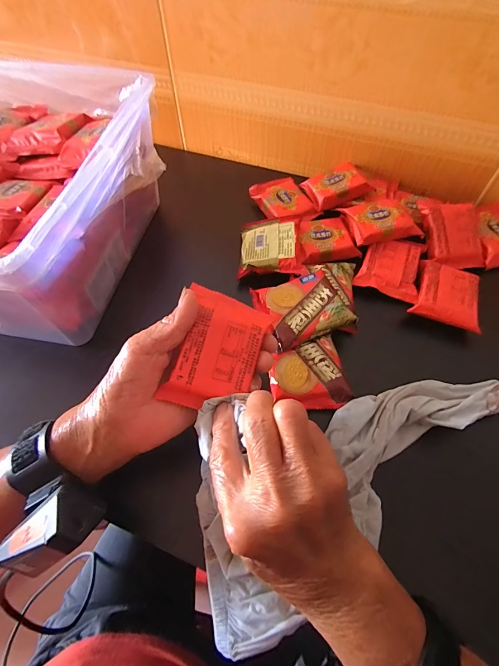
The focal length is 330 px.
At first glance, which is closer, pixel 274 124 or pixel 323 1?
pixel 323 1

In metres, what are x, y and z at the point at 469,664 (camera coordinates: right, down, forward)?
(0.120, 0.181, 0.178)

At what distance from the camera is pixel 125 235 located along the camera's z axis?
37.2 centimetres

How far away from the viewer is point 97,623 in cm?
35.7

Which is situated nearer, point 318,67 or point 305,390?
point 305,390

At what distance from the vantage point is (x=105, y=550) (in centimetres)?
45.8

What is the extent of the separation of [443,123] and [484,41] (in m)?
0.075

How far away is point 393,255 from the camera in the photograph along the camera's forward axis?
376 millimetres

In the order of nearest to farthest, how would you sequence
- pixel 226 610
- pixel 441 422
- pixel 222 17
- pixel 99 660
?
pixel 226 610
pixel 441 422
pixel 99 660
pixel 222 17

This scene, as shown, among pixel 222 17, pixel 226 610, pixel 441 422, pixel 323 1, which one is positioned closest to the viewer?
pixel 226 610

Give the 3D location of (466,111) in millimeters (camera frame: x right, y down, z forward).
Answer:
(244, -248, 365)

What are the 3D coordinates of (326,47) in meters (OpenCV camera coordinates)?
(0.087, -0.322, 0.367)

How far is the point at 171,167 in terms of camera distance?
21.66 inches

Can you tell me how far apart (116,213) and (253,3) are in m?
0.281

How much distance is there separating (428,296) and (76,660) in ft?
1.636

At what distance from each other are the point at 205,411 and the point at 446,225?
356 mm

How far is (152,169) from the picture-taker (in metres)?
0.391

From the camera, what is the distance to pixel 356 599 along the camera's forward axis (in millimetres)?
177

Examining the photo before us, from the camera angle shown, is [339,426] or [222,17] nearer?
[339,426]

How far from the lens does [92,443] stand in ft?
0.730

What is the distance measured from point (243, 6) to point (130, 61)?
0.610 ft

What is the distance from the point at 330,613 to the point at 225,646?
0.302ft

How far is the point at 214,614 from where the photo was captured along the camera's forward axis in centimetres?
22.6
